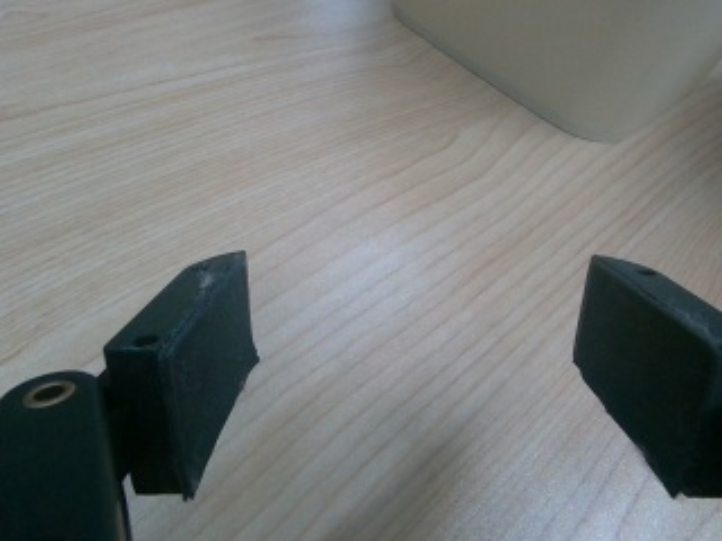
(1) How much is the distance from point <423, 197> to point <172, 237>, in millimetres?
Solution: Around 85mm, point to point.
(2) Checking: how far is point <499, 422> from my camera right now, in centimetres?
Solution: 13.0cm from the camera.
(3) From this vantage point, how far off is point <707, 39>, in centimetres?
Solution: It's about 18.6cm away.
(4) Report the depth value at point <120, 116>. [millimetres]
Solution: Around 179mm.
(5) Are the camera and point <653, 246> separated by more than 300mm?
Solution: no
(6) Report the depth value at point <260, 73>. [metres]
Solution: It's roughly 0.206m from the lens.
